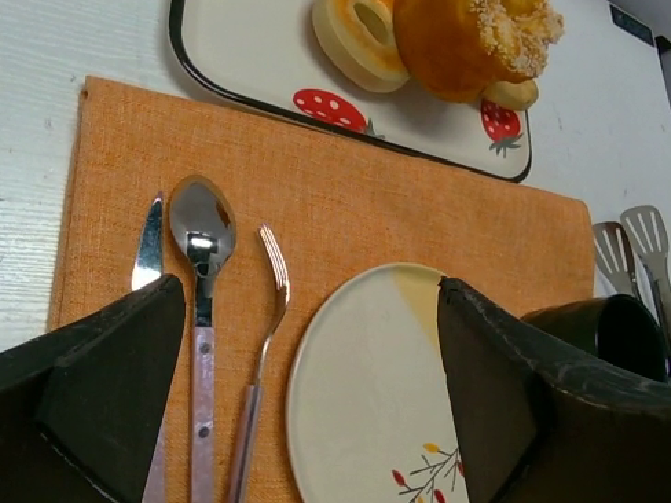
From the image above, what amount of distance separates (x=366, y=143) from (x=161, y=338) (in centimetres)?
30.7

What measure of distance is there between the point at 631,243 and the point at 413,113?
32.9 centimetres

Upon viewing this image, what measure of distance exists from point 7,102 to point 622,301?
1.449 feet

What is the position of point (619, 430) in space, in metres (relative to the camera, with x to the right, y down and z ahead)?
(0.029, 0.019, 0.057)

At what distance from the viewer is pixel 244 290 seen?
0.34m

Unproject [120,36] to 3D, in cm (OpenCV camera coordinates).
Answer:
(-13.8, -13.8, 33.6)

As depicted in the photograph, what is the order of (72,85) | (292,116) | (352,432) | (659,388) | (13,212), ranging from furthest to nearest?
(292,116) > (352,432) > (72,85) > (13,212) > (659,388)

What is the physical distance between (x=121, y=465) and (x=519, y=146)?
1.641 feet

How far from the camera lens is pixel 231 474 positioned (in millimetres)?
309

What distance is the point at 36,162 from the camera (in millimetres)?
294

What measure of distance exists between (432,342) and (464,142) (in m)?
0.19

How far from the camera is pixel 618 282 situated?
1.908 ft

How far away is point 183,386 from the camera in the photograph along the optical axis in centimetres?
30.6

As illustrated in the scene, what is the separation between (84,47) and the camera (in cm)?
32.2

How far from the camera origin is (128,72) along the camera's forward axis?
33.4 centimetres

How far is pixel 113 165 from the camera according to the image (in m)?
0.30

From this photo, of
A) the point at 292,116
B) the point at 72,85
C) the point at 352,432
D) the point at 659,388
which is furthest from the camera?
the point at 292,116

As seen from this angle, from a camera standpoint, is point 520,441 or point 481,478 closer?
point 520,441

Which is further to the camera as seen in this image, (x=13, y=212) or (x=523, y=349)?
(x=13, y=212)

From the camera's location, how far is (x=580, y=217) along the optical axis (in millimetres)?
518

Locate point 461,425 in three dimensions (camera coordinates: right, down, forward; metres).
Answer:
(0.028, 0.039, 0.124)

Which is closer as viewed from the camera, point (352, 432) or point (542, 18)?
point (352, 432)

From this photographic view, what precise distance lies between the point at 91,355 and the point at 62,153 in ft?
0.82
